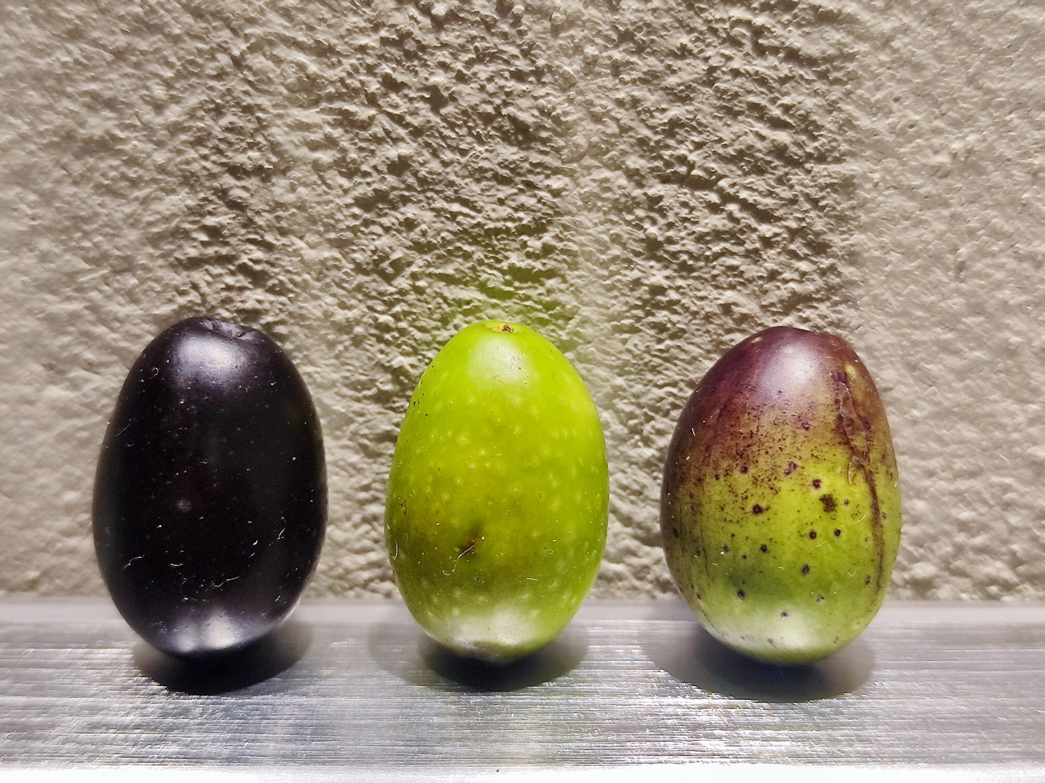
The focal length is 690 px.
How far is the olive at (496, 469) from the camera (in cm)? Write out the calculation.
Opposite edges: (515, 324), (481, 659)
Actual size ≈ 2.4 cm
Size in pixels = √((515 − 481)² + (659 − 324)²) = 337 px
Distance = focal length × actual size / size in pixels = 690 × 2.4 / 337 = 4.9 cm
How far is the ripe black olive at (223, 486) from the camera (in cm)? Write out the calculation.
Opposite edges: (204, 317), (204, 655)
Actual size ≈ 2.4 cm
Size in pixels = 655 − 317 = 338 px
Distance = focal length × actual size / size in pixels = 690 × 2.4 / 338 = 4.9 cm
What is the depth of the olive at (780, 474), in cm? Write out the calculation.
Opposite edges: (780, 327), (780, 663)
Actual size ≈ 2.4 cm
Size in pixels = 663 − 327 = 336 px
Distance = focal length × actual size / size in pixels = 690 × 2.4 / 336 = 4.9 cm
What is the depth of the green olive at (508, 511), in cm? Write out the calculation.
Opposite edges: (519, 324), (478, 658)
Actual size ≈ 2.4 cm
Size in pixels = √((519 − 478)² + (658 − 324)²) = 337 px
Distance = focal length × actual size / size in pixels = 690 × 2.4 / 337 = 4.9 cm
